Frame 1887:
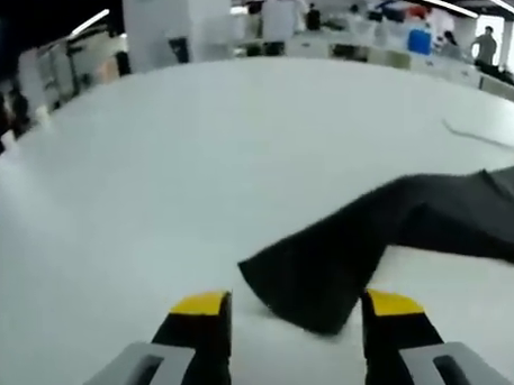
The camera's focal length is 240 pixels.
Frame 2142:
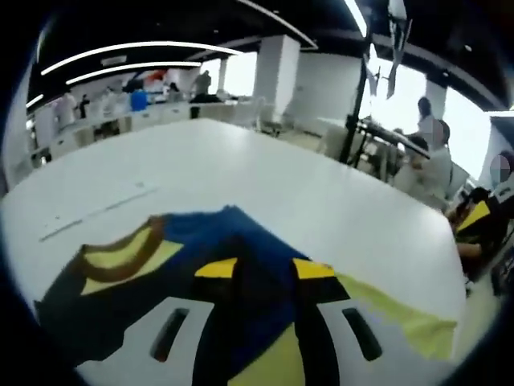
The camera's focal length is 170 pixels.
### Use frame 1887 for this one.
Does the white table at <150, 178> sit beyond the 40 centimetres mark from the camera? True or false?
false

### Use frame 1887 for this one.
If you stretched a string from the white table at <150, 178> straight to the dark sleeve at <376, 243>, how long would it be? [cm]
24.4

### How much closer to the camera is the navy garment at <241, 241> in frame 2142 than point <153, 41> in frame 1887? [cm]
194.5

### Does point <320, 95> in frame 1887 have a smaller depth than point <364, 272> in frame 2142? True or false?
false

